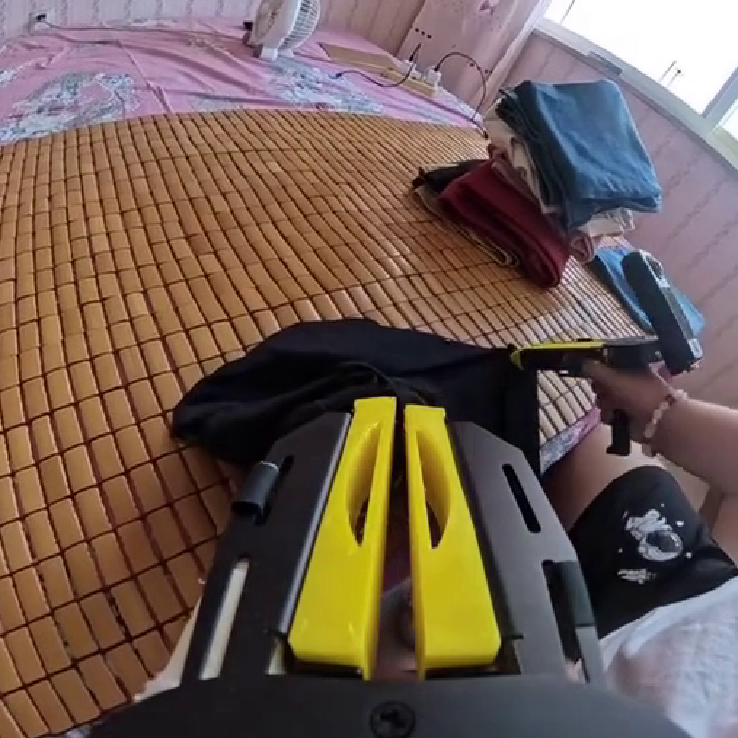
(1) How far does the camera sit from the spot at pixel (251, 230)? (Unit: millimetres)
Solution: Somewhere near 588 mm.
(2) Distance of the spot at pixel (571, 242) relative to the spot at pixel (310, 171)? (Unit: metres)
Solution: I'd say 0.520 m.
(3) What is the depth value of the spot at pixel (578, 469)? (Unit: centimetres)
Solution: Roughly 53.6 cm.
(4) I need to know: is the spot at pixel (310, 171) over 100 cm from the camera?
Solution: no
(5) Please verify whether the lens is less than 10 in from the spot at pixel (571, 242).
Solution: no
